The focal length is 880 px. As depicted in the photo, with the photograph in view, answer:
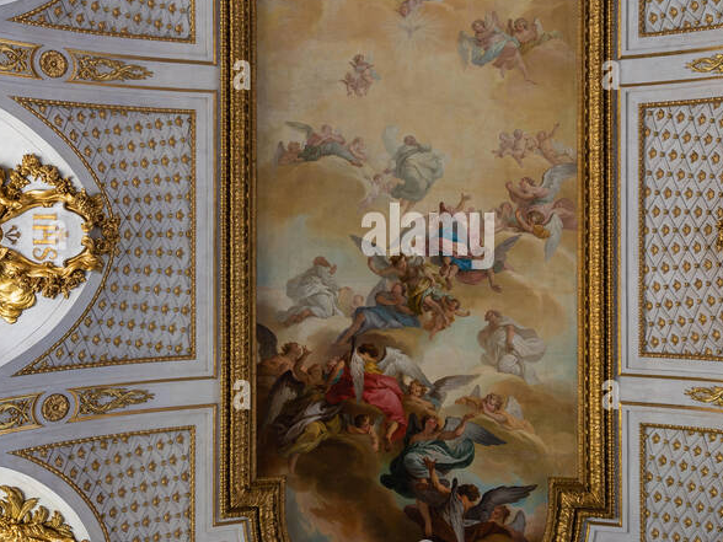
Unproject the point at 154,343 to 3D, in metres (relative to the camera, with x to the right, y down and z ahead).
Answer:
(-2.45, 0.88, 10.67)

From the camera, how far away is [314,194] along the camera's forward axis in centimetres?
1083

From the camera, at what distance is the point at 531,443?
1073 cm

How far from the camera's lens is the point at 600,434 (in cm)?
1042

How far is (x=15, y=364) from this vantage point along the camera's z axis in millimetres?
9864

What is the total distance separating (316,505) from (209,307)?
9.23 ft

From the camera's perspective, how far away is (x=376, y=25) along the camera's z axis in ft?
34.8

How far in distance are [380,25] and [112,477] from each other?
20.4 feet

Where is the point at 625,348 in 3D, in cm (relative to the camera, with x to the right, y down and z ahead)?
(318, 94, 1032)

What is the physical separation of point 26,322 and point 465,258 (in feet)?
16.8

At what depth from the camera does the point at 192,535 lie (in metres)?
10.8

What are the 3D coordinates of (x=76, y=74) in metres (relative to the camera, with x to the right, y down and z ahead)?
(-3.15, -2.18, 10.14)

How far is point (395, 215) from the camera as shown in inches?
425

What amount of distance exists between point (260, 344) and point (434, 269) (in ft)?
7.71

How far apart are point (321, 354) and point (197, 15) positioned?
429cm

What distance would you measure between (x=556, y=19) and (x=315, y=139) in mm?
3208

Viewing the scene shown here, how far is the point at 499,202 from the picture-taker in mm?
10614

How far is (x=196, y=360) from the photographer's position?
10808 millimetres
